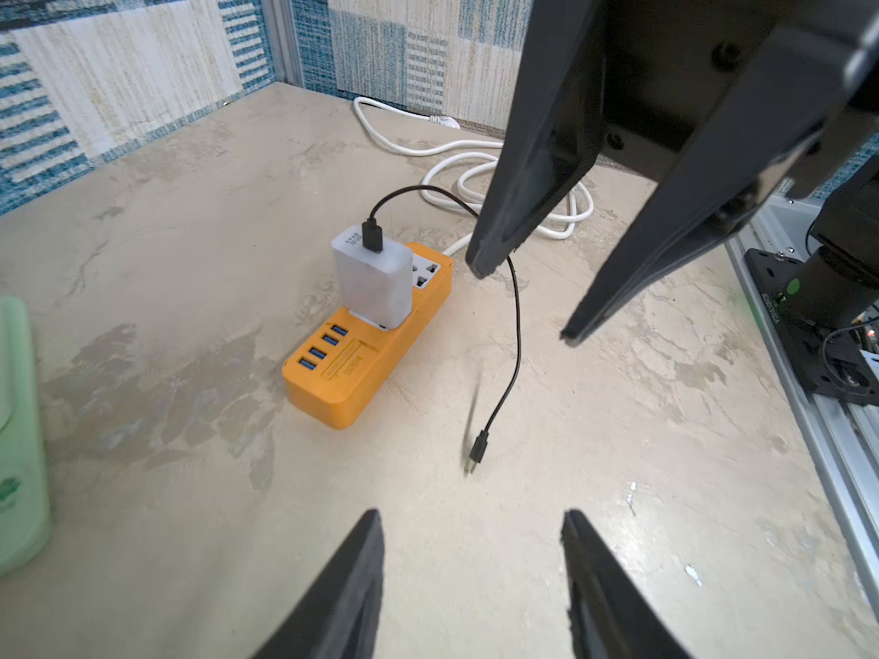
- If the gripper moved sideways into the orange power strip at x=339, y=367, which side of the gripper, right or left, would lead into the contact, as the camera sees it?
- left
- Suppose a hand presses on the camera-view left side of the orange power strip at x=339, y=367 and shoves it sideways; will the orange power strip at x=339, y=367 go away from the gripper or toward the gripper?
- toward the gripper
